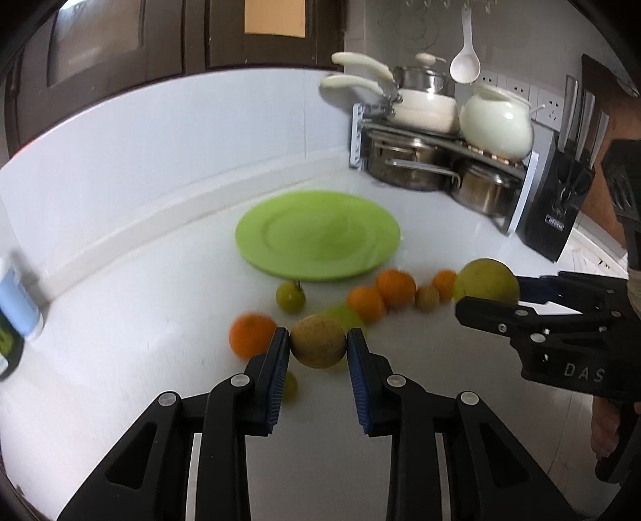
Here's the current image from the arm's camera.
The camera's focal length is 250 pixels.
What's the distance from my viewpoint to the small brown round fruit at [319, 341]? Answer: 11.3 cm, roughly.
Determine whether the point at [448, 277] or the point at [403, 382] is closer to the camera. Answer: The point at [403, 382] is closer.
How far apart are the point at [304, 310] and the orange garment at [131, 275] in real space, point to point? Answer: This image doesn't seem to have an orange garment in it.
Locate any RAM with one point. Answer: No RAM in view, so I can't say.
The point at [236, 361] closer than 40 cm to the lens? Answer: yes
